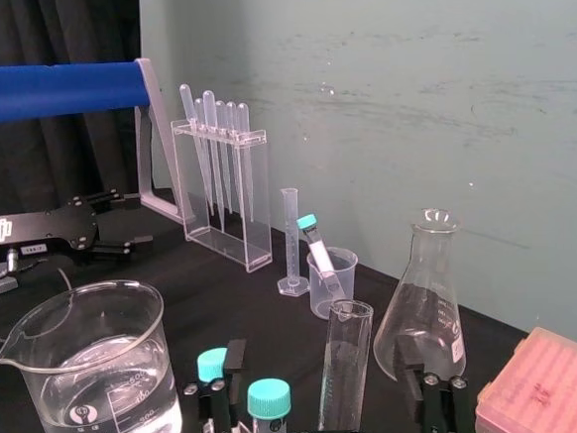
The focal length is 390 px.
Tell me whether the surface at (356,362) is closer to the camera than the surface at (519,138).
Answer:
yes
Of the test tube near (346,358) and the surface at (105,361), which sits deeper in the scene? Answer "null" if you can't see it.
Answer:
surface at (105,361)
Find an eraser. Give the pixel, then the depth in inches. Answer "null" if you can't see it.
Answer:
null
